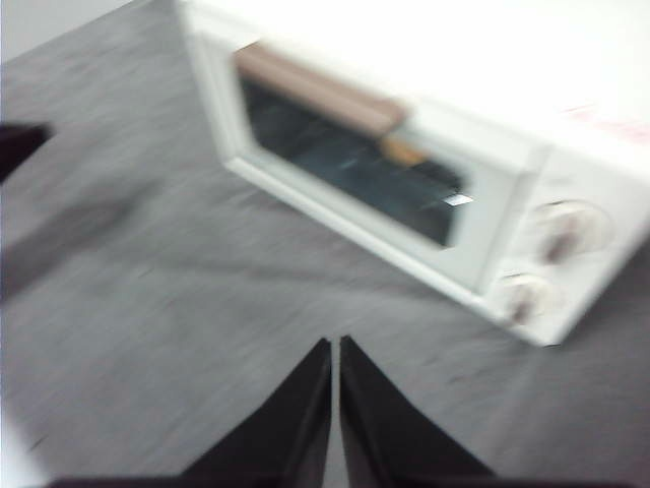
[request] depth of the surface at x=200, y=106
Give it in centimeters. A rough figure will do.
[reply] 60 centimeters
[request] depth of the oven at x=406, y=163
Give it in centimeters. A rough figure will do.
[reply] 32 centimeters
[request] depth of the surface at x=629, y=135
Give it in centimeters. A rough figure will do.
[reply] 23 centimeters
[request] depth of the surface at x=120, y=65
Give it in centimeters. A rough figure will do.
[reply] 67 centimeters
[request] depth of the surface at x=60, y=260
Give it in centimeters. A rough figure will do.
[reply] 46 centimeters
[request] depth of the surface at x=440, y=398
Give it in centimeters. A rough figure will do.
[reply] 36 centimeters
